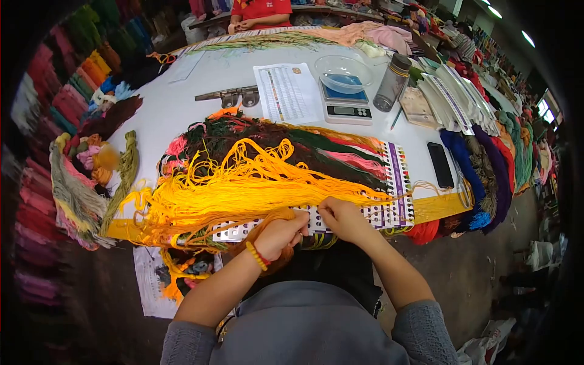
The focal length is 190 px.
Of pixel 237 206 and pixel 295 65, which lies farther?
pixel 295 65

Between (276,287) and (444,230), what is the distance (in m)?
0.819

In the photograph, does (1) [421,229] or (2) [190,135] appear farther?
(1) [421,229]

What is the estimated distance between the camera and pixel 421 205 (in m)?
0.419

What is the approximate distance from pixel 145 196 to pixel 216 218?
11.03 inches

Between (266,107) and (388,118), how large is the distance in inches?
15.98

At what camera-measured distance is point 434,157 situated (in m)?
0.470

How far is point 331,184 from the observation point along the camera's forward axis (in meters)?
0.407

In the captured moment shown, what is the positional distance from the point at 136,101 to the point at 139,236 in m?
0.693

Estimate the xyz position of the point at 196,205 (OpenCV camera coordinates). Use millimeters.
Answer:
(-204, 36, 393)

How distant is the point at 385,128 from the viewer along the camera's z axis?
0.514 metres

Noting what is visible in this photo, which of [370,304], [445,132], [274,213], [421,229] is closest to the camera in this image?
[274,213]

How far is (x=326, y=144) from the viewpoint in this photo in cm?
44.8

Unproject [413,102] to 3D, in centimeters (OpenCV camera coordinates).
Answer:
(48.5, -32.8, 53.0)

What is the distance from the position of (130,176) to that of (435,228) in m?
1.196

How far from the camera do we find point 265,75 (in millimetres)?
566

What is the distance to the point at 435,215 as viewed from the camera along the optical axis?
40.4 centimetres

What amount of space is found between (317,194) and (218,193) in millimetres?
214

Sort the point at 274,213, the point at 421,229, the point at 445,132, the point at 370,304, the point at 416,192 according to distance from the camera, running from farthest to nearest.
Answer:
the point at 421,229 > the point at 445,132 > the point at 416,192 > the point at 370,304 > the point at 274,213

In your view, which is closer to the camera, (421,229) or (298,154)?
(298,154)

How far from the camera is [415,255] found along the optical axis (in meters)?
0.958

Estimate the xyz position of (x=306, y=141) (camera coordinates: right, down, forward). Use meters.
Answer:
(0.050, -0.117, 0.444)

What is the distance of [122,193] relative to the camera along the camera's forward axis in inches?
17.04
